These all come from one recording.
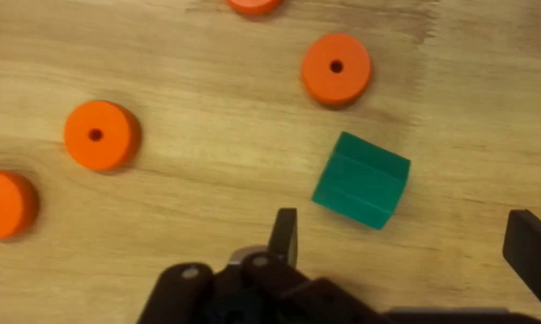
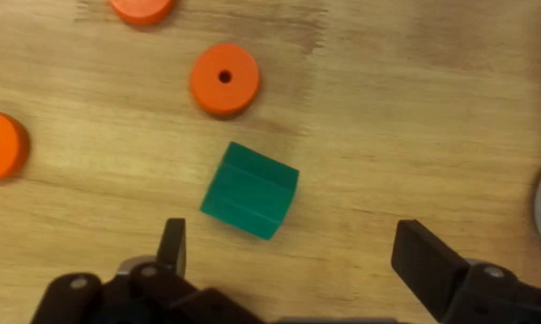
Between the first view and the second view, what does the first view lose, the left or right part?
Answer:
Right.
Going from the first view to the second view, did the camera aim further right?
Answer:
Yes.
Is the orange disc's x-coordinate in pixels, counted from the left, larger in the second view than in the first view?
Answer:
No.
